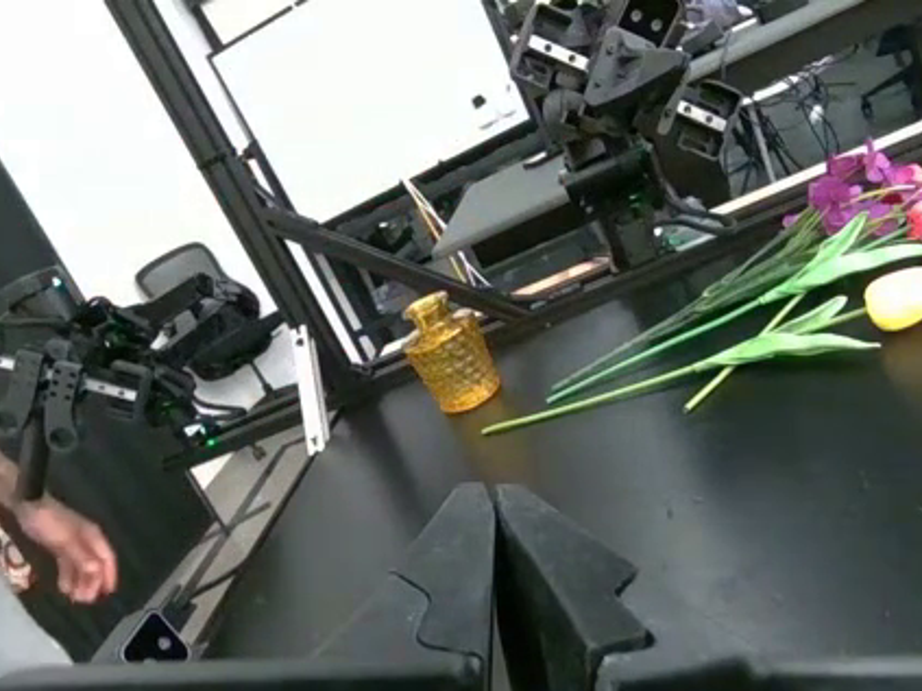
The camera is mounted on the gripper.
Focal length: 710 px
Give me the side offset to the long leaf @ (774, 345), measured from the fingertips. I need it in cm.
right 21.6 cm

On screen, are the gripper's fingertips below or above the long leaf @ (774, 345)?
below

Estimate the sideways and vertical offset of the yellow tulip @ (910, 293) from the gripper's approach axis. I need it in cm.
right 27.6 cm, down 3.7 cm

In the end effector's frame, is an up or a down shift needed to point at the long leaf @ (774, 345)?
down

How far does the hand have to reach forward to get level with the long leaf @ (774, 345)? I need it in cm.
35.8 cm

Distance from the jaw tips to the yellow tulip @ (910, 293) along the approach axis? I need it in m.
0.323 m

